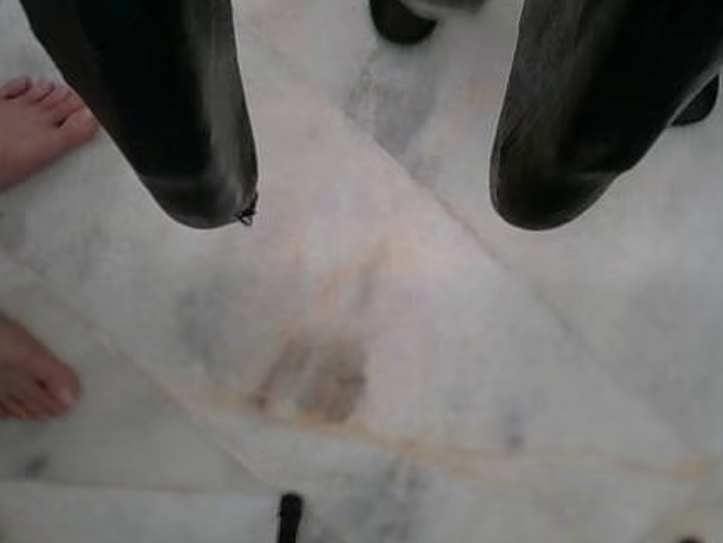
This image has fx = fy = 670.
The estimated depth of pixel <614, 242> from the camera is 25.7 inches.
From the lens, pixel <372, 166> is about 25.1 inches away.
Pixel <456, 210> is at a depth of 25.4 inches.
The distance from the camera to pixel <54, 501> comes out to 25.8 inches.
